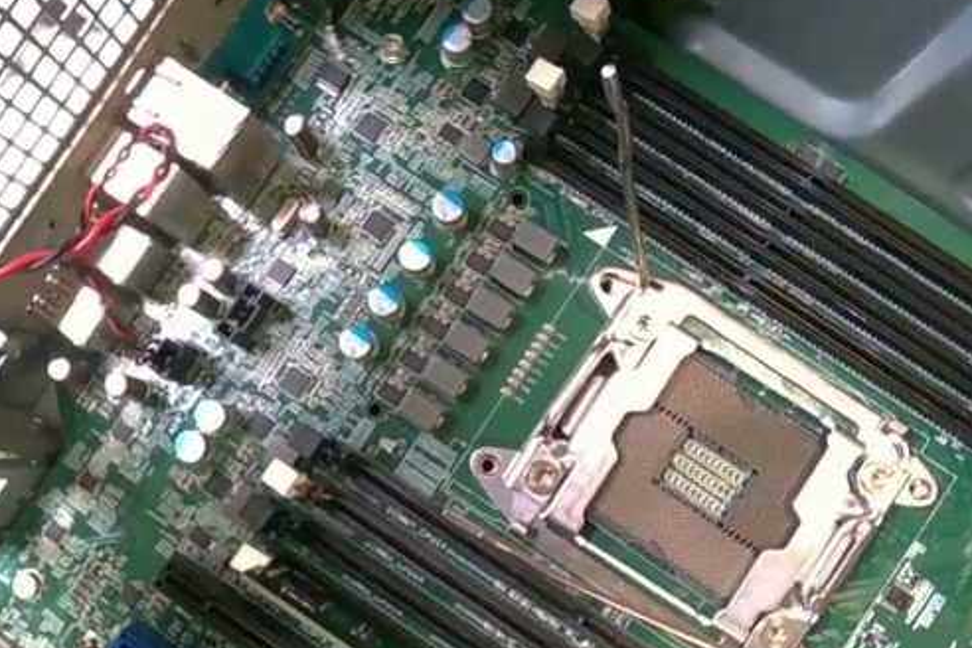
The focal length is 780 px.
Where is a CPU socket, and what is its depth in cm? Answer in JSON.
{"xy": [698, 451], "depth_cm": 19.8}
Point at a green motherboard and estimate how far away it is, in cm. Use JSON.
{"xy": [953, 645], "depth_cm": 19.5}
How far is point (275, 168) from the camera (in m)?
0.207
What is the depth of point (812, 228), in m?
0.197
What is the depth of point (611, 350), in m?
0.200
